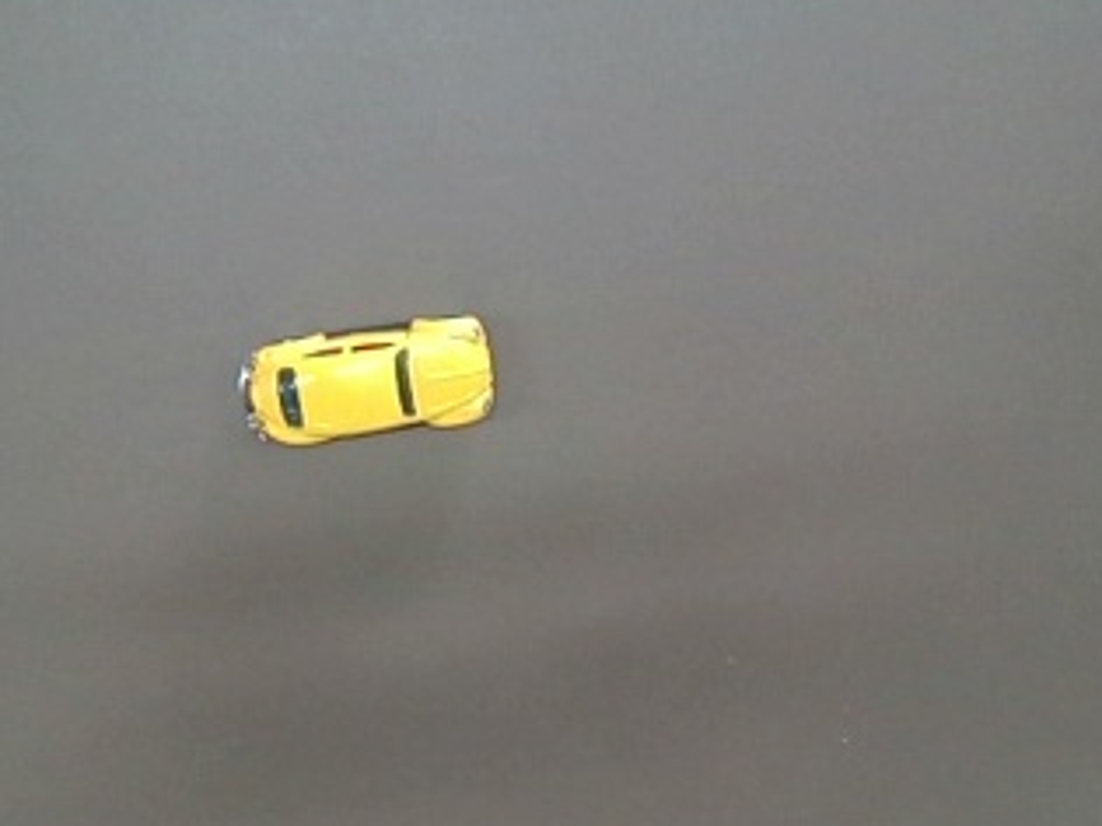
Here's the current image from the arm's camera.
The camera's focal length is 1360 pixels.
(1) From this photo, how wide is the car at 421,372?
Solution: 0.044 m
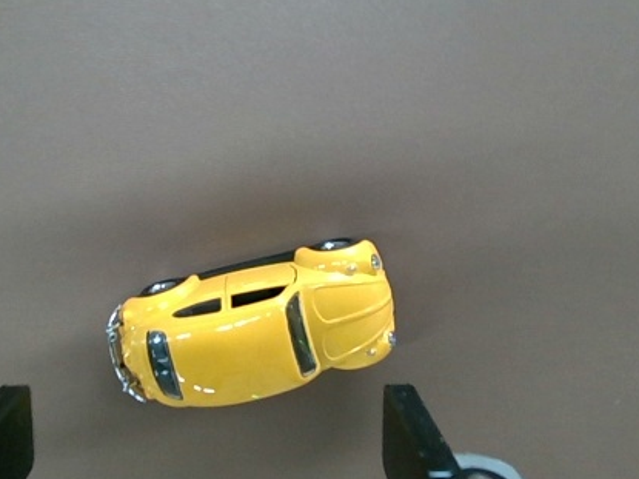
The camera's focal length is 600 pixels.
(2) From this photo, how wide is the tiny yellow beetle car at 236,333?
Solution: 0.048 m
